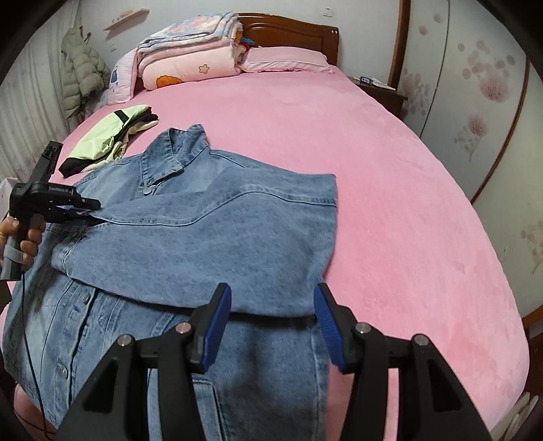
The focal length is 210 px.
- ok so the nightstand located at [378, 91] and the pink bed located at [390, 189], which one is further away from the camera in this shot
- The nightstand is deeper.
- Judge whether the pillow located at [288, 61] lies more than 0.6 meters away from the camera. Answer yes or no.
- Yes.
- From this vantage point, how far off is the blue denim jacket located at [210, 231]?
- 0.23 meters, roughly.
- What distance is the spot at pixel [291, 55] from the camera at?
- The depth is 1.04 meters.
- How far into the scene is the spot at pixel [316, 151], counting from the camera?
- About 0.37 meters.
- The spot at pixel [394, 374] or the spot at pixel [119, 274], which one's closer?
- the spot at pixel [394, 374]
- Give the depth of the spot at pixel [197, 62] relative to the camera.
- 0.83 meters from the camera.
- Give the depth of the spot at pixel [392, 237] relative to the camera.
- That's 0.23 meters.
